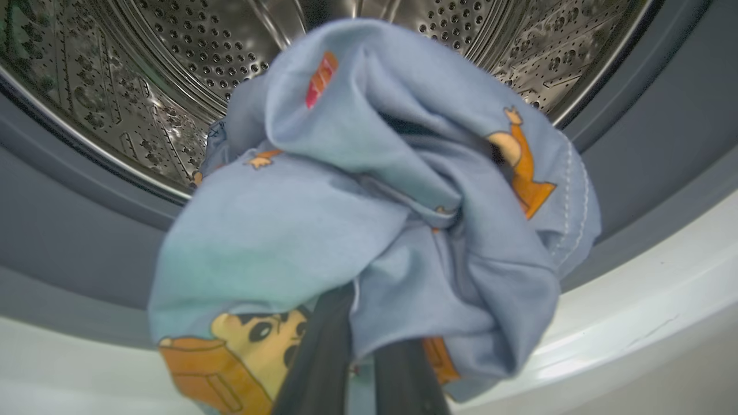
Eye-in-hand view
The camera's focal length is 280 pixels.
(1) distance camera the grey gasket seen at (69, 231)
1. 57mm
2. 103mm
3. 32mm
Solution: 2
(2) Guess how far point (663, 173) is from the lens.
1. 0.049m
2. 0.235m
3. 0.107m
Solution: 3
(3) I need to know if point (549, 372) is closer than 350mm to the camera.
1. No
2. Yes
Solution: 2
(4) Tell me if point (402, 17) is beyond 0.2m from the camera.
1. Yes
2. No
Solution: 1
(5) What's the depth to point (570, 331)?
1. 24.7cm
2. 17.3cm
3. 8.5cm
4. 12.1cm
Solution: 2
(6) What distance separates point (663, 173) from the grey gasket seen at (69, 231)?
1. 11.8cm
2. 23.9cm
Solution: 2
